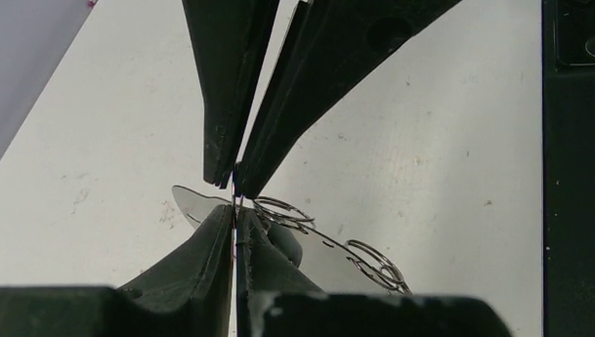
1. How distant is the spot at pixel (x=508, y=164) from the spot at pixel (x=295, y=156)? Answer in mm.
Roughly 195 millimetres in a straight line.
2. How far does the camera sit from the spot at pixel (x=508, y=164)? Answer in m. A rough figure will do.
Estimated at 0.38 metres.
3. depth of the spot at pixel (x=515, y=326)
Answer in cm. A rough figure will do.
About 32 centimetres.
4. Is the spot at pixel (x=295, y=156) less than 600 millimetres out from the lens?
yep
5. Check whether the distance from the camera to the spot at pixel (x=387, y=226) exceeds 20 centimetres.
yep
